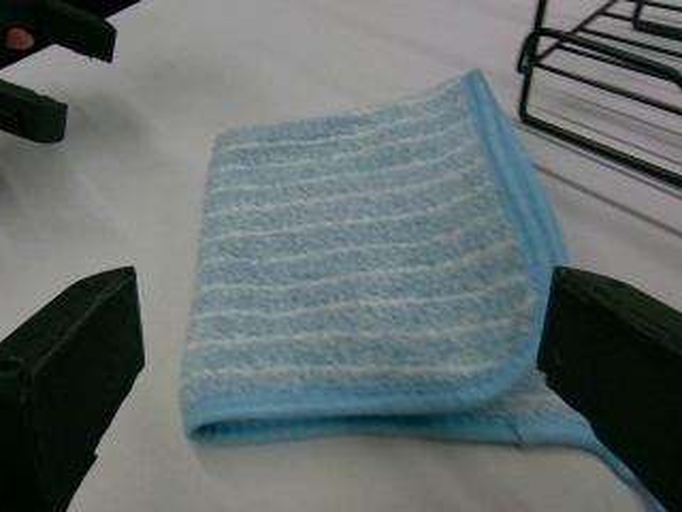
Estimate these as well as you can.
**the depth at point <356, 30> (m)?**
0.331 m

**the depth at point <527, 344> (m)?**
0.150 m

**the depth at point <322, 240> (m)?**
0.190 m

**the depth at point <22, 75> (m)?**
0.364 m

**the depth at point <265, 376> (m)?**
0.157 m

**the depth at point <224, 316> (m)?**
0.175 m

